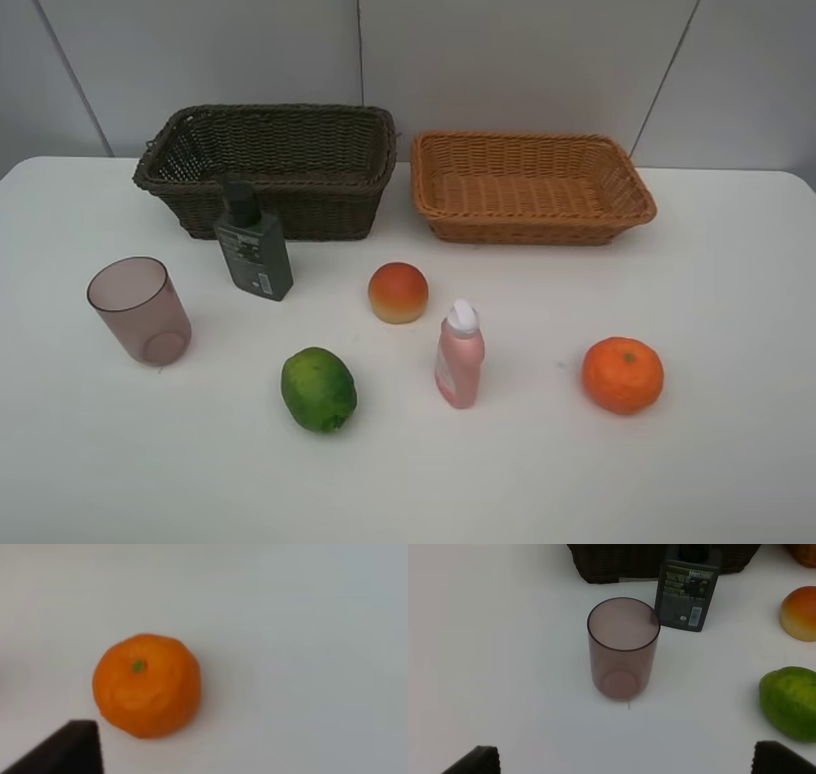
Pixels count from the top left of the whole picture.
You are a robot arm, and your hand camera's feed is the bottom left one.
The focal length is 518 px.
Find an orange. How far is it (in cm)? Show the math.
Location: (146, 685)
Edge pixels: (92, 686), (200, 686)
Apparent span = 200 − 92 = 108 px
Real span ≈ 7.2 cm
Distance = focal length × real span ÷ apparent span = 518 × 7.2 ÷ 108 = 34.5 cm
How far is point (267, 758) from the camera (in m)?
0.36
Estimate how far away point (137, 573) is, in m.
0.46
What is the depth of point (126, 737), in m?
0.38
